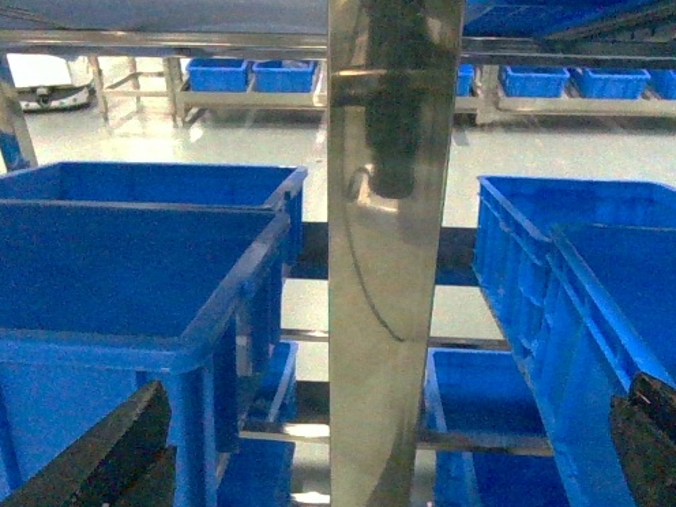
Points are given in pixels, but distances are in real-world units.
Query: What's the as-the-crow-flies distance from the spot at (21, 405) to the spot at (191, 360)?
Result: approximately 12.8 centimetres
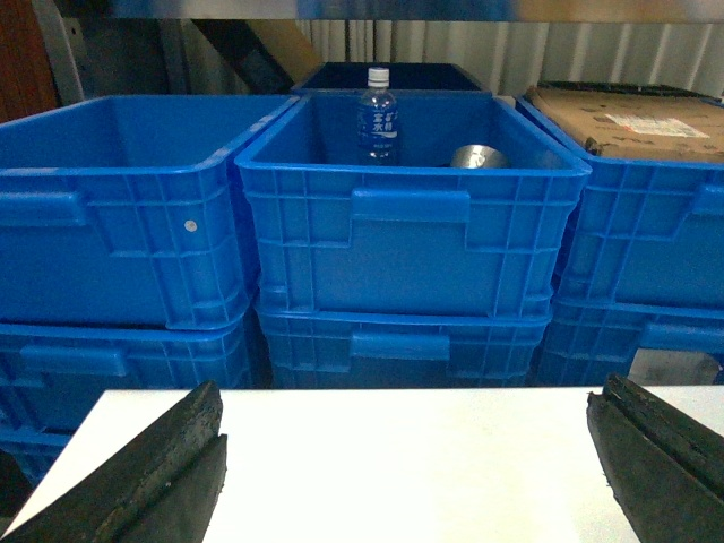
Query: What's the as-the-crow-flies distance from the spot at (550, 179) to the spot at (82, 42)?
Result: approximately 71.3 centimetres
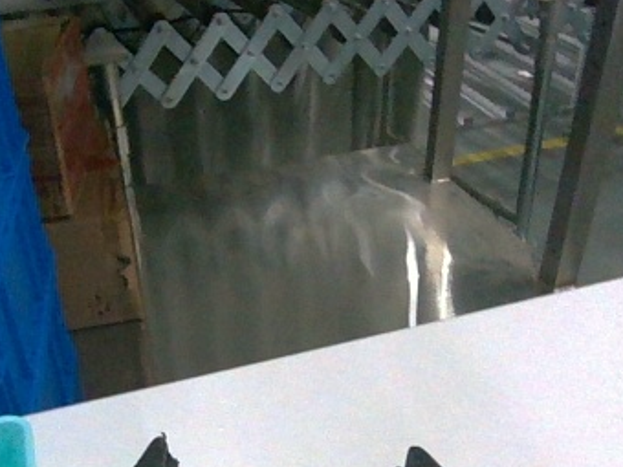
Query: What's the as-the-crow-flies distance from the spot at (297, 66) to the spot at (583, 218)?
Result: approximately 64.5 centimetres
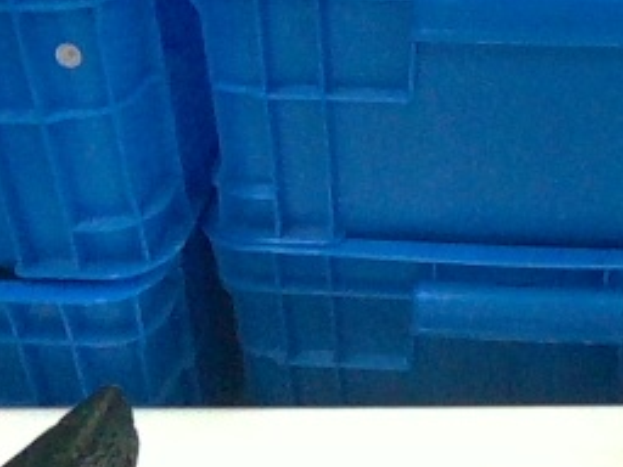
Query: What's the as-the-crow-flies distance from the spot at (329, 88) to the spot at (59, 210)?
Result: approximately 12.8 centimetres
